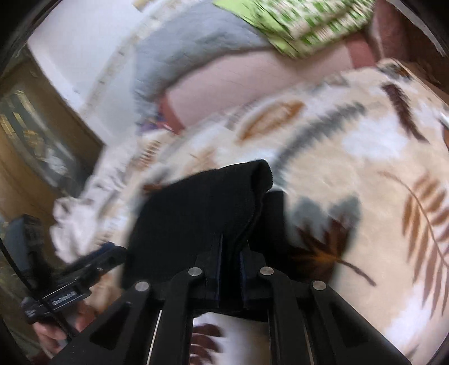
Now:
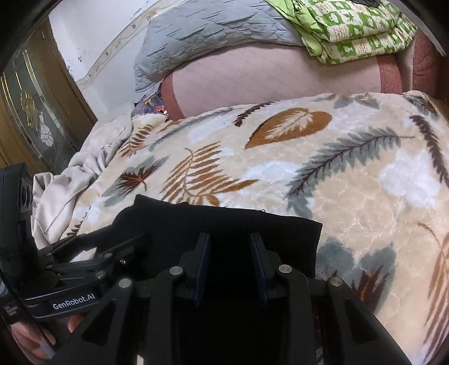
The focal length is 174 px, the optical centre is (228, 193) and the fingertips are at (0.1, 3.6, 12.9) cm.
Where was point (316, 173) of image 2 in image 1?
[291, 153]
